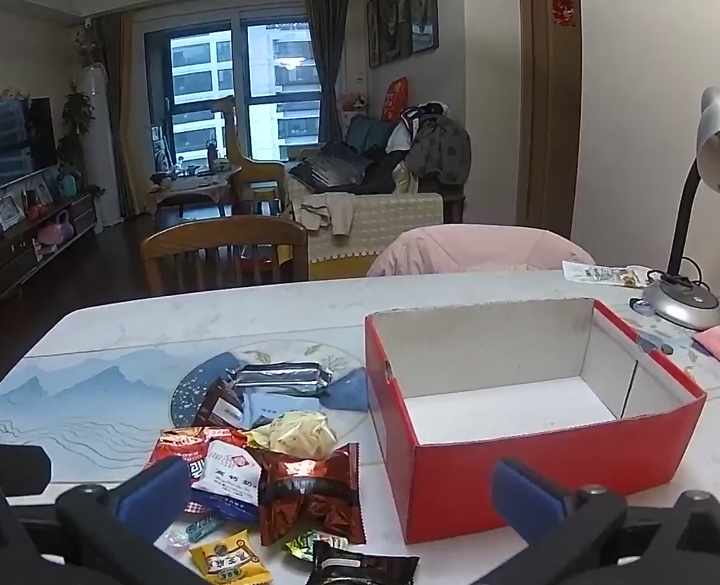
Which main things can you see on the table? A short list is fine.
Snack packets, an open box, a lamp
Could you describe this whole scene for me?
A pale table in a home holds a pile of colourful wrapped packets beside an open, empty red box with a white inside. Dark gripper parts with blue pads reach in from the bottom edge. Behind the table are chairs, a sofa piled with clothes, and a window looking out on a tall building.
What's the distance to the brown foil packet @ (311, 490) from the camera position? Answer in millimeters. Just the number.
339
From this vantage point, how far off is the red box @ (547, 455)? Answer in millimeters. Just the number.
321
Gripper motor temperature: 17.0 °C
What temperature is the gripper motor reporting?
17.0 °C
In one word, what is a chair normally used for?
Sitting
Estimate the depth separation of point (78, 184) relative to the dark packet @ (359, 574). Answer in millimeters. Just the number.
3751
